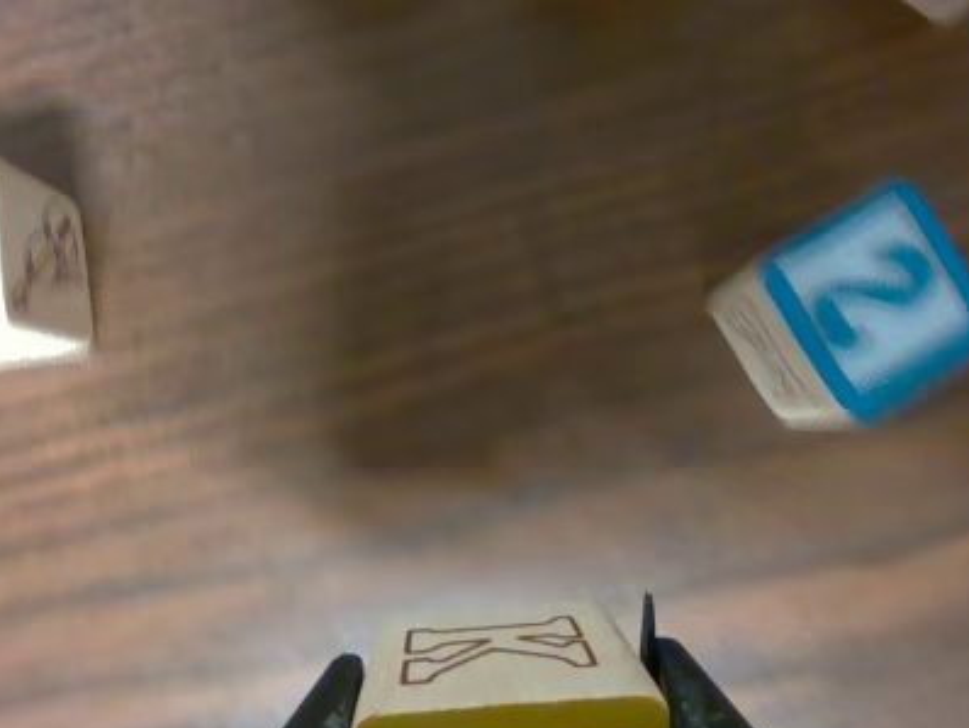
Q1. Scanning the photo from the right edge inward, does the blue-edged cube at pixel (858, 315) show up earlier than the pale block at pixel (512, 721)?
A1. yes

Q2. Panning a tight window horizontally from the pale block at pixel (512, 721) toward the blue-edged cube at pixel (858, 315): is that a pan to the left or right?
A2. right

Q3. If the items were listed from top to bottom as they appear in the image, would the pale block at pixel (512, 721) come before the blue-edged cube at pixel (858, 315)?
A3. no

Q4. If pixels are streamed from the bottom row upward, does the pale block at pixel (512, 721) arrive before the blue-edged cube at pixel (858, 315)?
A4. yes

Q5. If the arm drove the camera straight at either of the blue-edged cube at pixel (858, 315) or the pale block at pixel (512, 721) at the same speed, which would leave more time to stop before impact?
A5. the blue-edged cube

